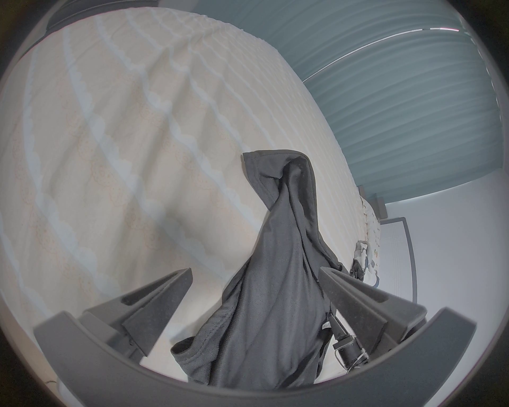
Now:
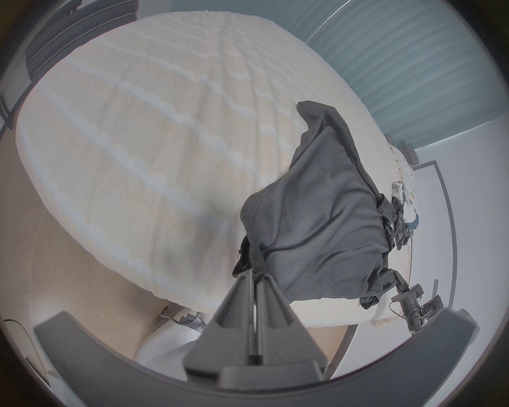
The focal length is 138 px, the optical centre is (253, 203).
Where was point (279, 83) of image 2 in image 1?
[229, 119]
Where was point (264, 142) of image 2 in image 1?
[139, 235]
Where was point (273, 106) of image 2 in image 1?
[191, 160]
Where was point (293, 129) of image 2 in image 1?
[213, 203]
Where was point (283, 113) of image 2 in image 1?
[207, 172]
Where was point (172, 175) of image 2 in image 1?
out of view
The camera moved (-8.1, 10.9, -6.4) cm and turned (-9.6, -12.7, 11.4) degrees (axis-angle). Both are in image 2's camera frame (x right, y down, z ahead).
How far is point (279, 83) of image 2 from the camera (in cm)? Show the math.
Same point in image 1: (229, 119)
Lens distortion: too large to triangulate
Depth by eye: about 23.9 cm
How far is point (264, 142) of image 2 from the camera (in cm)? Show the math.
Same point in image 1: (139, 235)
Lens distortion: too large to triangulate
Depth by eye: about 17.9 cm
